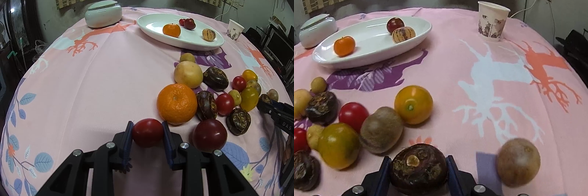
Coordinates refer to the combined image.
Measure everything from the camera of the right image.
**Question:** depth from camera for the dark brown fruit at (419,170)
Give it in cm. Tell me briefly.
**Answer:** From where the picture was taken, the dark brown fruit at (419,170) is about 9.7cm away.

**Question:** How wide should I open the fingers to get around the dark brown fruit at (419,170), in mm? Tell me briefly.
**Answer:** Edge to edge, the dark brown fruit at (419,170) spans 42mm.

